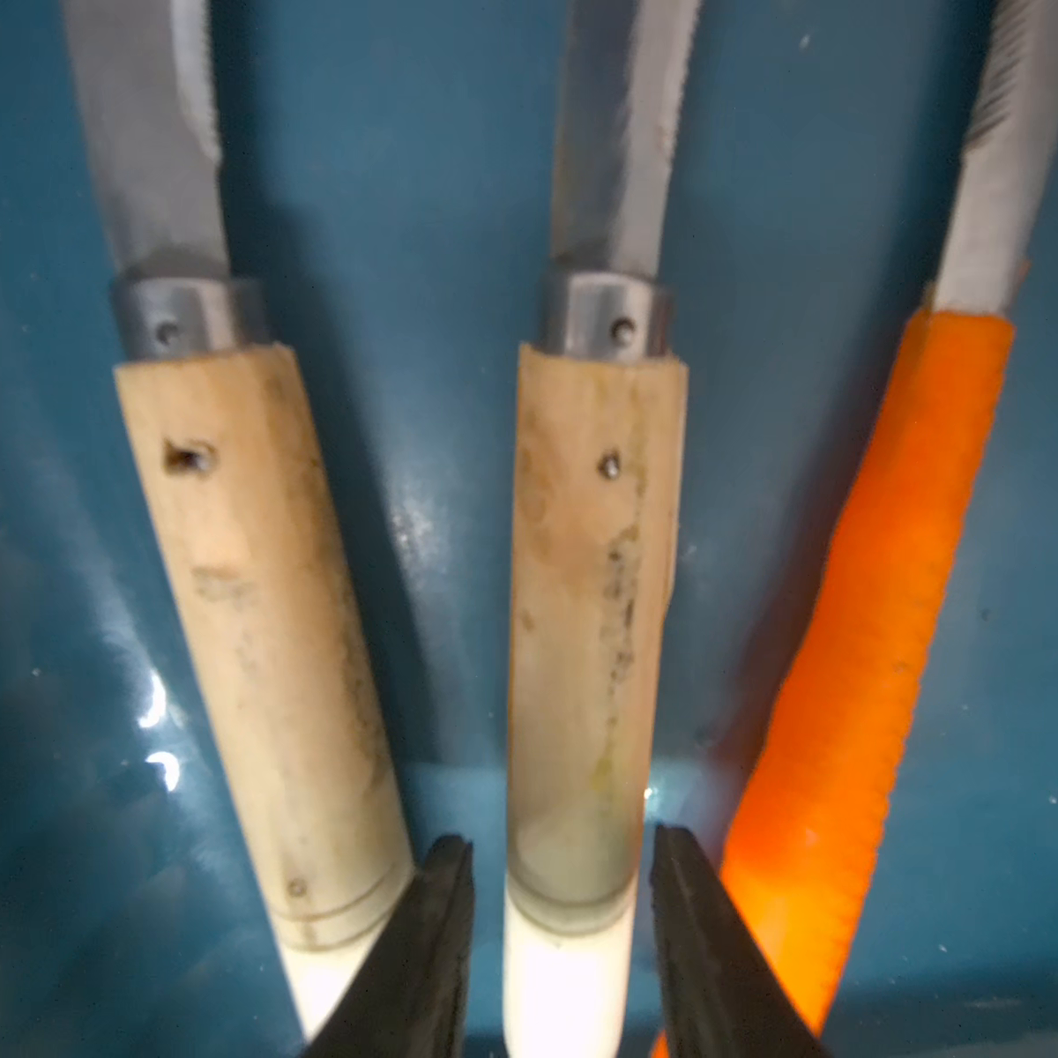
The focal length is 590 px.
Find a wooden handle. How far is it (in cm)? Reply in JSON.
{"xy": [216, 413], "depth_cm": 7.1}
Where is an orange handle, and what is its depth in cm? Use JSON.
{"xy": [804, 839], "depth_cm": 10.1}
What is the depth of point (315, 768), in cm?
8.6
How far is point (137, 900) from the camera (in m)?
0.107
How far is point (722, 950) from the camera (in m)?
0.068
